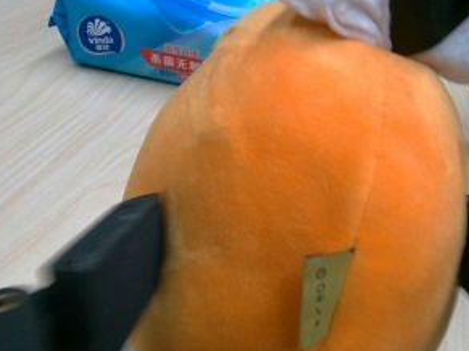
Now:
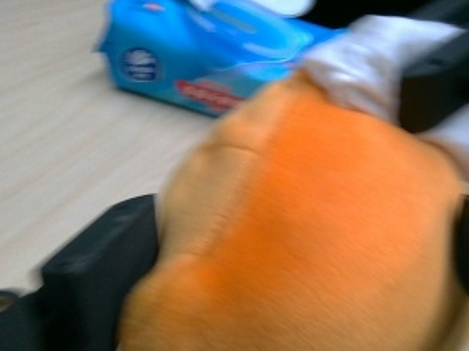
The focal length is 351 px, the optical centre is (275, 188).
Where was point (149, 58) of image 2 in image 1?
[108, 27]
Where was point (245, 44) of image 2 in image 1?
[208, 4]
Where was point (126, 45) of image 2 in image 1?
[82, 16]
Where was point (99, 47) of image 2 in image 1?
[52, 20]
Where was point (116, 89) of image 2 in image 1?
[78, 65]
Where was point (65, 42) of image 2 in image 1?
[17, 22]
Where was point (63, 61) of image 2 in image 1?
[18, 42]
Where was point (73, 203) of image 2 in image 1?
[44, 183]
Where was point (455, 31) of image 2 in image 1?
out of view
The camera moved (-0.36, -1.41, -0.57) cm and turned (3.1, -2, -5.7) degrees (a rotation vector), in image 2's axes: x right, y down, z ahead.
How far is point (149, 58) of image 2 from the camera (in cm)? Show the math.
Match in image 1: (108, 27)
Lens distortion: small
Without the rotation = (108, 27) rotated by (-3.1, 2, 5.7) degrees = (142, 37)
Shift in y = 37 - 58 = -21 px
Pixels from centre = 37 - 188 = -151 px
Depth = (focal length * move down - pixels from centre * move ahead) / shift = (351 * (-1.41) - (-151) * (-0.57)) / (-21) = (-494.91 - 86.07) / (-21) = -580.98 / (-21) = 27.7 cm
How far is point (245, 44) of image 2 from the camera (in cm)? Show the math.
Match in image 1: (208, 4)
Lens distortion: small
Without the rotation = (208, 4) rotated by (-3.1, 2, 5.7) degrees = (239, 23)
Shift in y = 23 - 44 = -21 px
Pixels from centre = 23 - 188 = -165 px
Depth = (focal length * move down - pixels from centre * move ahead) / shift = (351 * (-1.41) - (-165) * (-0.57)) / (-21) = (-494.91 - 94.05) / (-21) = -588.96 / (-21) = 28.0 cm
